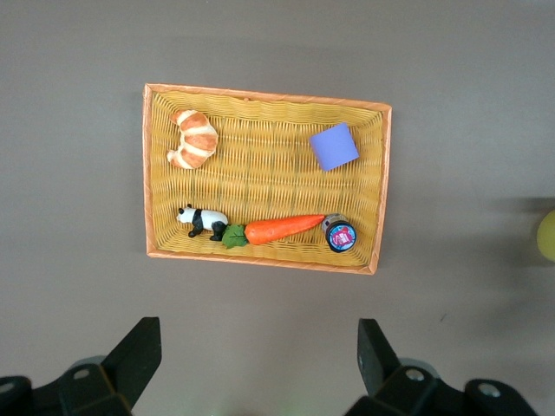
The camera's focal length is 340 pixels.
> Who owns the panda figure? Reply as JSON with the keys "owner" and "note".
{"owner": null, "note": "I can't tell who owns it from the photo."}
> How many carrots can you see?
Just one
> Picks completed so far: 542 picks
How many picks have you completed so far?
I have completed 542 picks so far.
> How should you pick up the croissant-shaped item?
Close your fingers gently around its middle so you don't squash it.
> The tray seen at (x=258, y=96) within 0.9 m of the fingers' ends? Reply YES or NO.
YES
